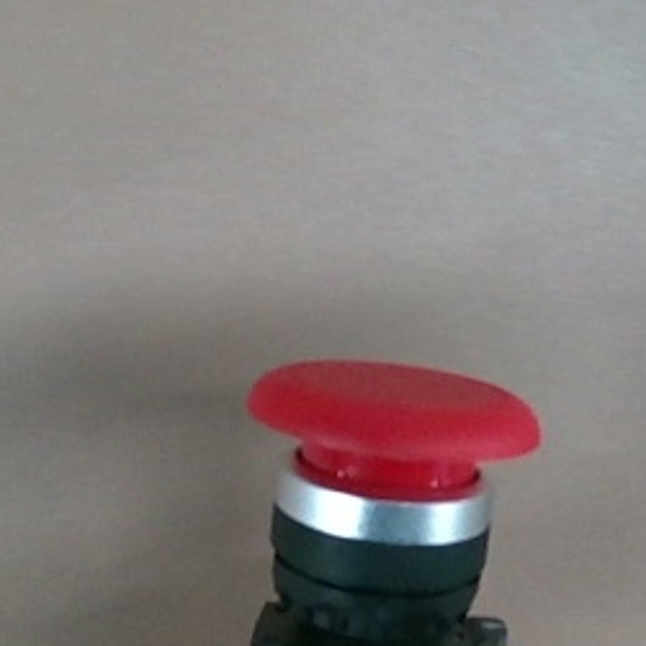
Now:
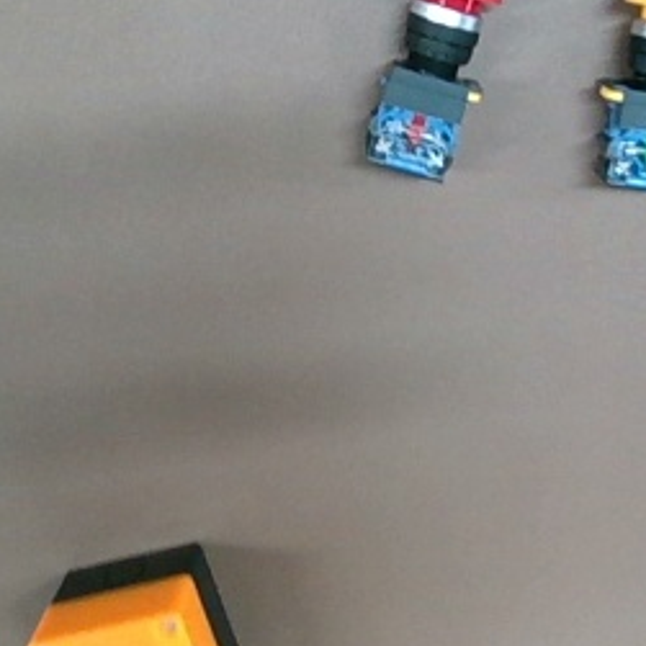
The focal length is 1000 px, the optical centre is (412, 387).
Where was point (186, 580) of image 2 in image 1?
out of view
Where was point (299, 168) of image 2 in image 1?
hidden
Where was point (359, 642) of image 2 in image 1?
out of view
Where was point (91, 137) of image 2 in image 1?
out of view
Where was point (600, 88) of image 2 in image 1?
out of view
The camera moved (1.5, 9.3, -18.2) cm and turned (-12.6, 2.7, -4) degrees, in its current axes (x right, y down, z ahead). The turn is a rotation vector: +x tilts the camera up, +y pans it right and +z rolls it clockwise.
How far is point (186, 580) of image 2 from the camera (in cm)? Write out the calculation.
In image 1: out of view, so can't triangulate
Depth ≈ 45.9 cm
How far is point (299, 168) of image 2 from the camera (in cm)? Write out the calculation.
In image 1: hidden, so can't triangulate
Depth ≈ 42.6 cm
